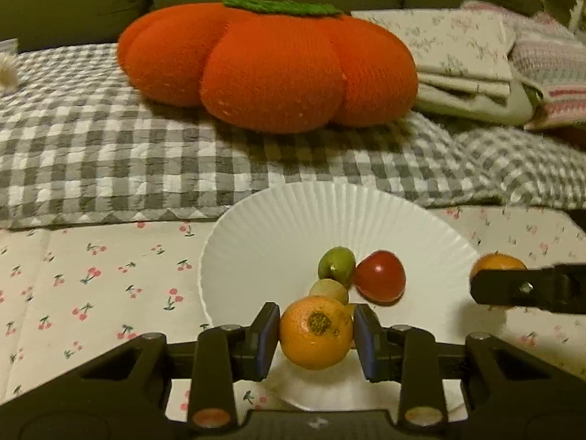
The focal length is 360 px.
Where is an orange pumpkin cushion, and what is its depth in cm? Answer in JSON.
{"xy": [274, 72], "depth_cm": 27.6}
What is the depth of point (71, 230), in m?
0.257
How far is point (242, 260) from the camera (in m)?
0.236
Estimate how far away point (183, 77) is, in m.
0.278
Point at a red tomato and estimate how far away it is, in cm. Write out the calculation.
Location: (379, 276)
Endpoints: (366, 258), (395, 300)
Span in pixels = √((395 − 366)² + (300 − 258)²) = 51 px
Physical span ≈ 3.8 cm
Depth = focal length × physical span / span in pixels = 360 × 3.8 / 51 = 26.8 cm
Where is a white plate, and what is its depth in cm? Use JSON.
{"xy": [261, 253], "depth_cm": 25.1}
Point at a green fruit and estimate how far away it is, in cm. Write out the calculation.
Location: (336, 265)
Endpoints: (320, 260), (354, 269)
Span in pixels = √((354 − 320)² + (269 − 260)²) = 35 px
Physical span ≈ 2.5 cm
Depth = focal length × physical span / span in pixels = 360 × 2.5 / 35 = 25.7 cm
